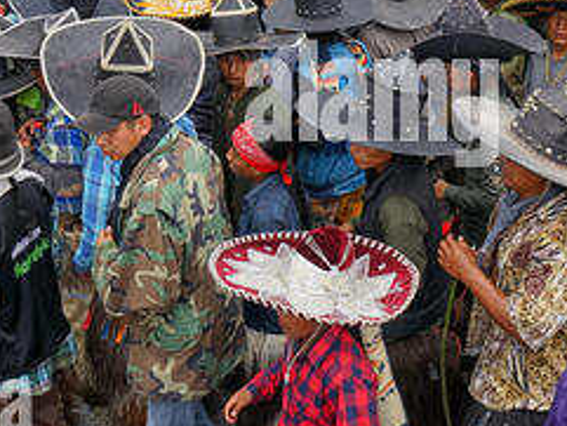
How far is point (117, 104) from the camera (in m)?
3.236
